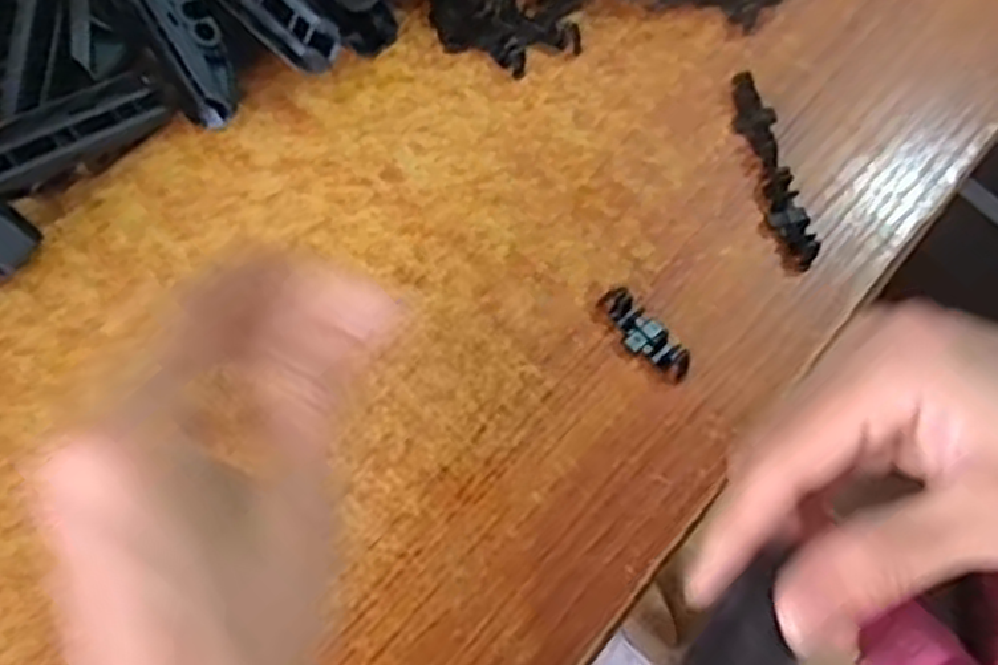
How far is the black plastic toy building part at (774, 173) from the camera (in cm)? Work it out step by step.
Opposite edges: (735, 74), (806, 271)
True size ≈ 7.0 cm
Size in the image = sqrt((806 - 735)^2 + (271 - 74)^2) = 209 px
Focal length ≈ 1010 px
Distance from the camera = focal length * true size / size in the image = 1010 * 7.0 / 209 = 33.8 cm
